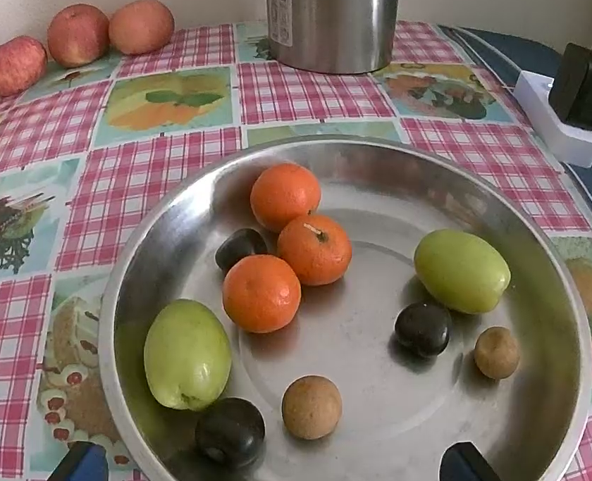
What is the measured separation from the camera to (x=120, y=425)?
0.473ft

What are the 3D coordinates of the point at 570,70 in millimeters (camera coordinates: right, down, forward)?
(228, -155, 292)

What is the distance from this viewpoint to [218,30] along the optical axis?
1.555 feet

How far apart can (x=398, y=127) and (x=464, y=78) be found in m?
0.14

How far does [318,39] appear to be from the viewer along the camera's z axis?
370 mm

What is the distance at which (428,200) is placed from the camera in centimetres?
25.8

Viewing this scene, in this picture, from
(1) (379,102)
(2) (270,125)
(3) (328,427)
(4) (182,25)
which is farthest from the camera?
(4) (182,25)

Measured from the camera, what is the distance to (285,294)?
0.19 m

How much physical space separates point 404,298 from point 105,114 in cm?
29.4

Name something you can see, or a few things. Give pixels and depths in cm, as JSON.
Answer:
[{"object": "steel tray", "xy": [548, 407], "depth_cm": 16.5}]

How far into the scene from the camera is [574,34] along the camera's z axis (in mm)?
515

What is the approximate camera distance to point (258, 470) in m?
0.16

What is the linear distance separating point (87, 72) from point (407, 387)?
0.46m

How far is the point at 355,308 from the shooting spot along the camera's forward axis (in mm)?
220

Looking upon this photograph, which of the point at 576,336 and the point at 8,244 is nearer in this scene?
the point at 576,336

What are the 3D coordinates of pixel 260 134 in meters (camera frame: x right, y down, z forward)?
(-0.026, -0.080, 0.319)

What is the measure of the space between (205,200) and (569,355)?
8.18 inches

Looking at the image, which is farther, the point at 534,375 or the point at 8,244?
the point at 8,244
